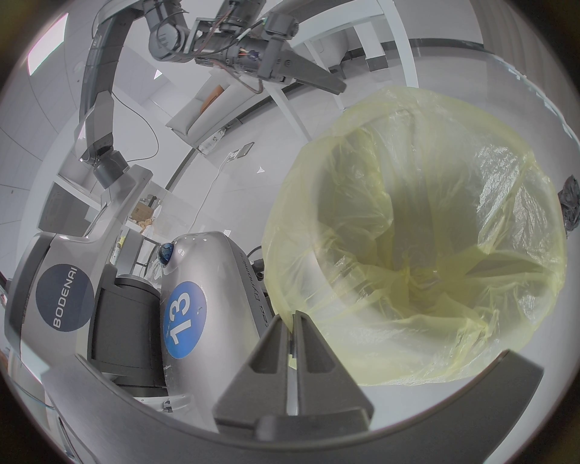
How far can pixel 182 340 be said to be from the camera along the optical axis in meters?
0.130

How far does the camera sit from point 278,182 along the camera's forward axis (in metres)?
0.645

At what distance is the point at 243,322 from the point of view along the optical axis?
0.441ft

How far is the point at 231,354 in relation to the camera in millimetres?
112

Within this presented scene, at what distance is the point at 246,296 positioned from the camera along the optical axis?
158mm

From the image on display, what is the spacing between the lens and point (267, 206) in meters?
0.599

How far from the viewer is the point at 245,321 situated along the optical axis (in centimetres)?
13.6
